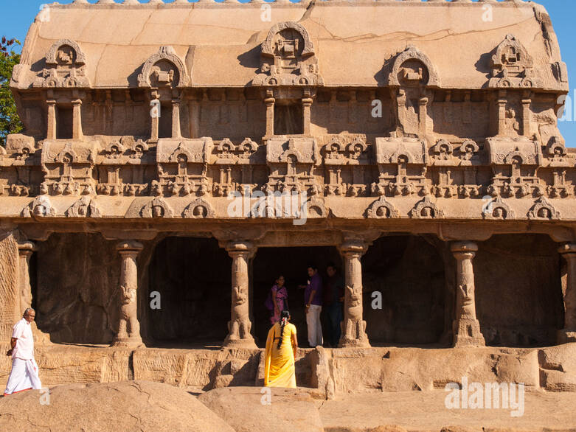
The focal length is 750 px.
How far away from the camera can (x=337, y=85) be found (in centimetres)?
1420

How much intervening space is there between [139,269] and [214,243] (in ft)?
12.0

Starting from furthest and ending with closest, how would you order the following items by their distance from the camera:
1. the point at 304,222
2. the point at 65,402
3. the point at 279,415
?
the point at 304,222 → the point at 279,415 → the point at 65,402

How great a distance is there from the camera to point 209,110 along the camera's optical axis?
47.8 feet

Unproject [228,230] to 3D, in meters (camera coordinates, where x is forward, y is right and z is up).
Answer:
(13.28, -1.06, -0.26)

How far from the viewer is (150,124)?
1446 cm

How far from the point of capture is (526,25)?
1487 cm

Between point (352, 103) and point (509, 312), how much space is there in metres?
5.06

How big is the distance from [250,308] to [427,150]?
5.97 m

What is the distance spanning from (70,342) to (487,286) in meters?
8.13

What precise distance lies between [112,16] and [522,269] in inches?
378

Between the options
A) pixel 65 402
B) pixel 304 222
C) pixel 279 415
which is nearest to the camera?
pixel 65 402

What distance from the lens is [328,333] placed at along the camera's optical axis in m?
14.8

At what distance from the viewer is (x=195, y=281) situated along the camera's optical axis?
17344 millimetres

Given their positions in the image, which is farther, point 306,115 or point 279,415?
point 306,115

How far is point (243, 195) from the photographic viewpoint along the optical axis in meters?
13.2

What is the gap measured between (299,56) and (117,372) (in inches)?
263

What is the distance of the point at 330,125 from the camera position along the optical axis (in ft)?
47.6

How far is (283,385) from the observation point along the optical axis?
37.7 ft

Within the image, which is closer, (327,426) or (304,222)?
(327,426)

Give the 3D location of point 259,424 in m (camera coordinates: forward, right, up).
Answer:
(8.97, -0.35, -2.52)

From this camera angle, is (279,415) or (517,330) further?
(517,330)

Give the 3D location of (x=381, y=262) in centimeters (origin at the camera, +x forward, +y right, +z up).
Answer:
(1657, 206, -102)
